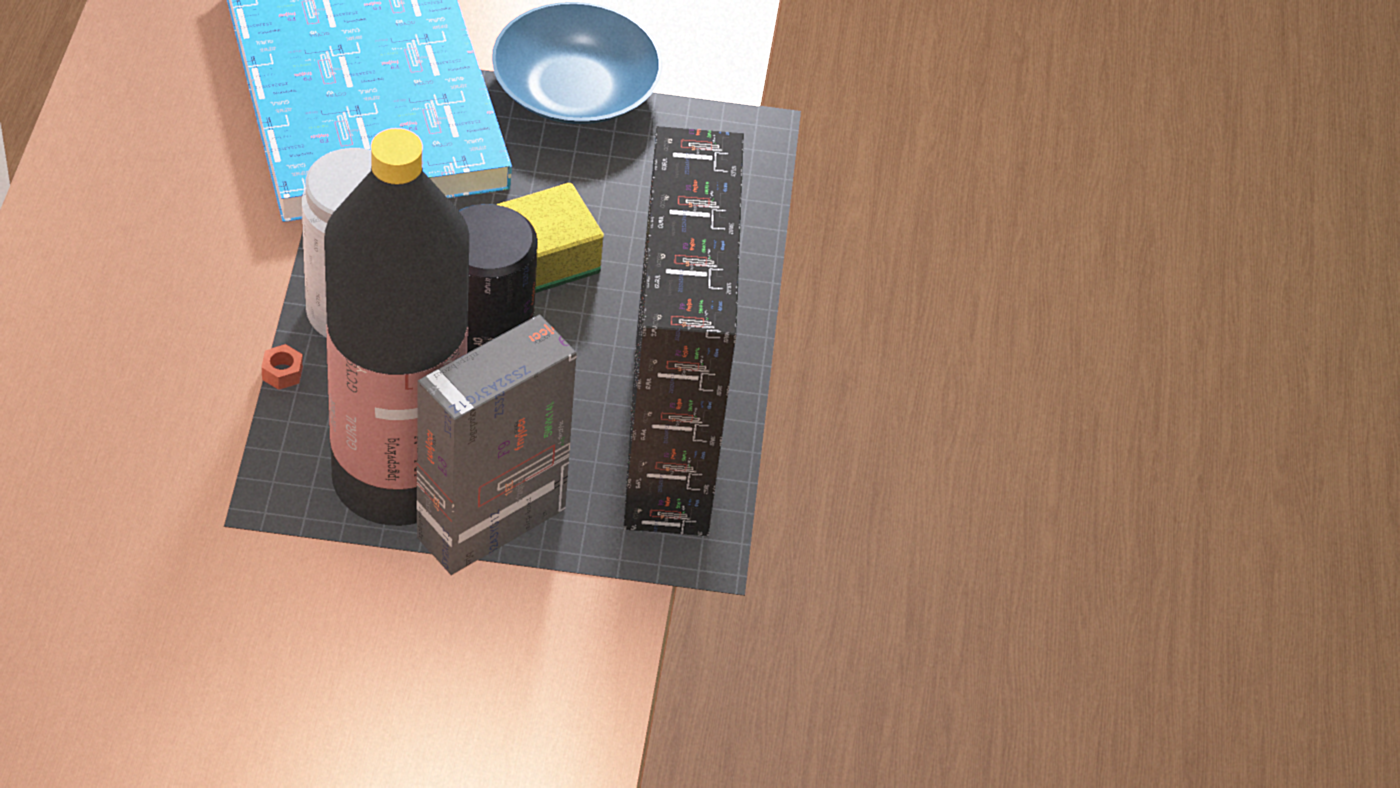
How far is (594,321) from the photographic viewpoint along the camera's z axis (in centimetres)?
199.5

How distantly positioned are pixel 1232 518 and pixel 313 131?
1.16 m

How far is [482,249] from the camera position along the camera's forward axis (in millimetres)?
1865

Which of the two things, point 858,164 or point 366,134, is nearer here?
point 366,134

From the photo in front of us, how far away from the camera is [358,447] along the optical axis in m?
1.81

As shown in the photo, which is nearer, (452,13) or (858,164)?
(452,13)

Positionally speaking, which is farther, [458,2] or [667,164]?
[458,2]

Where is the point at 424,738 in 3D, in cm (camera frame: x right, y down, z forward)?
(-17.2, 21.5, 176.5)

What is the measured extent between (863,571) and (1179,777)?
1.183 ft

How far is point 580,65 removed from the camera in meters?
2.15

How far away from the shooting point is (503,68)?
6.967 ft

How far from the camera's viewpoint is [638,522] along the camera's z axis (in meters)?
1.87

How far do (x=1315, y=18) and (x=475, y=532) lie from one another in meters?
1.80

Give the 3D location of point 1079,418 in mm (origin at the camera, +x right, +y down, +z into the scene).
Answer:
(387, 25, 2891)

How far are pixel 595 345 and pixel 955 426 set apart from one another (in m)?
0.95

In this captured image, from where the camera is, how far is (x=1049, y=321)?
297.3cm

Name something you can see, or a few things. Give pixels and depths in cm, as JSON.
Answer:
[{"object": "box", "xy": [684, 330], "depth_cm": 172.3}, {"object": "bottle", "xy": [389, 322], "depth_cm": 171.0}]

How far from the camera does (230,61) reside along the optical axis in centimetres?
213.2
